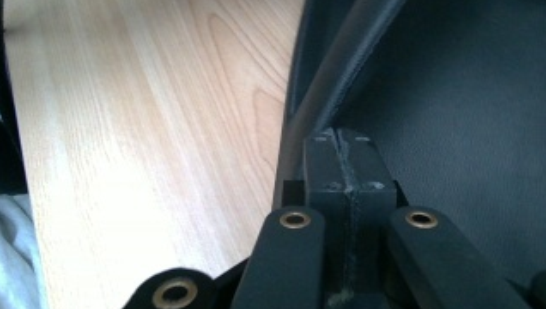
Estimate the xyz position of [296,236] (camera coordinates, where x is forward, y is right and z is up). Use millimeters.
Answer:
(67, 4, -15)

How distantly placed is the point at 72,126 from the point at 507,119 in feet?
0.680

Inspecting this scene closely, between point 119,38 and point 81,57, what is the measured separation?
0.026 m

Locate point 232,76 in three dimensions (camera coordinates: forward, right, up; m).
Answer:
(0.183, -0.019, 0.038)

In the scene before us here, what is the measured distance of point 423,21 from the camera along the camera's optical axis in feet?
0.519

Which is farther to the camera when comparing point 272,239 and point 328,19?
point 328,19

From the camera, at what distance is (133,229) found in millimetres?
173

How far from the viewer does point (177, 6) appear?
21.4 cm

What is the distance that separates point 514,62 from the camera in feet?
0.451

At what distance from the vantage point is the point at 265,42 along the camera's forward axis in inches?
7.26

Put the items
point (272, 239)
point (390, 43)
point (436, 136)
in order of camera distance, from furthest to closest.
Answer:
point (390, 43), point (436, 136), point (272, 239)

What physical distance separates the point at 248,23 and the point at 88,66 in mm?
99

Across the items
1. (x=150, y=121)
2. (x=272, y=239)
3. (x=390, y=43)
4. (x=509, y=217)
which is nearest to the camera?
(x=272, y=239)

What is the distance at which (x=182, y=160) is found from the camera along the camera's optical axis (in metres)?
0.176

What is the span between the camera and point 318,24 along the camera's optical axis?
17.6 centimetres

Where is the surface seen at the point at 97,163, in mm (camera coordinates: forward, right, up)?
(193, -87, -4)

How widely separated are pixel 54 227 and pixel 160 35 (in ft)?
0.366

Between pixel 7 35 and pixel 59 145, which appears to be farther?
pixel 7 35

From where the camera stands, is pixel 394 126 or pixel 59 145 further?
pixel 59 145

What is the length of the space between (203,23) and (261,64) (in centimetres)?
4.8

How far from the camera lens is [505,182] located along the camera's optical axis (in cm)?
11.4

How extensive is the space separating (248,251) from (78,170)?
0.103 meters

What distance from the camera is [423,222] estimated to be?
7.1 cm
